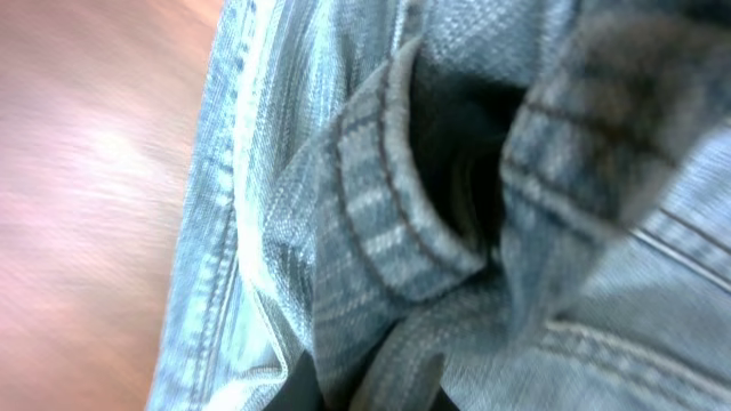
1. The spot at pixel column 319, row 335 or the spot at pixel column 109, row 30: which one is nearer the camera?
spot at pixel column 319, row 335
2. Let me know the depth of the spot at pixel column 89, row 191. [cm]
12.7
3. What's the camera depth reading for the spot at pixel column 163, row 308, in cm?
14.2
4. Length of the straight line joining the spot at pixel column 163, row 308 and the spot at pixel column 320, row 372, in cm?
10.4
5. The spot at pixel column 320, row 372 — depth, in cm?
6.6
6. distance camera the spot at pixel column 145, row 207
[cm]
12.8
7. Estimate the distance between the camera and the spot at pixel column 210, row 31. [cm]
10.9
